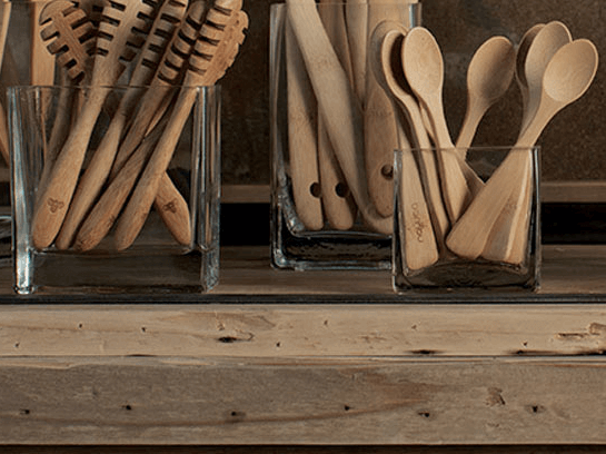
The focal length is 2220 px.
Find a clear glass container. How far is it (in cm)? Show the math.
Position in the image: (311, 155)
Endpoints: (327, 268), (331, 3)
Span in pixels = √((331 − 327)² + (268 − 3)²) = 265 px
Actual span ≈ 16.5 cm
Distance = focal length × actual span / span in pixels = 2220 × 16.5 / 265 = 138.2 cm
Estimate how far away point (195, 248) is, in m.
1.30
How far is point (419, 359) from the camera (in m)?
1.23
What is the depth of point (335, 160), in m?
1.38
